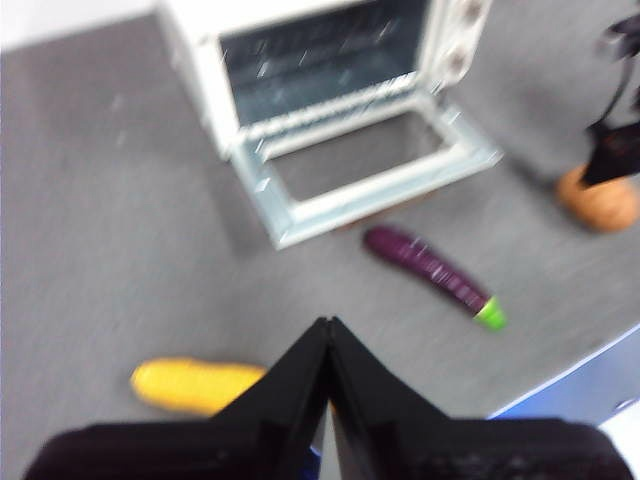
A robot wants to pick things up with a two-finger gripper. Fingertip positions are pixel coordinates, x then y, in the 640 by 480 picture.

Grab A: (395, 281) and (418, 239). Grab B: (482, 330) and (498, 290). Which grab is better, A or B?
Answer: A

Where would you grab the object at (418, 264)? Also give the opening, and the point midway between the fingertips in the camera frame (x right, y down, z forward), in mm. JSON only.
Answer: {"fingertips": [[411, 297], [448, 251]], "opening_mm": 75, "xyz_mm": [115, 37, 508]}

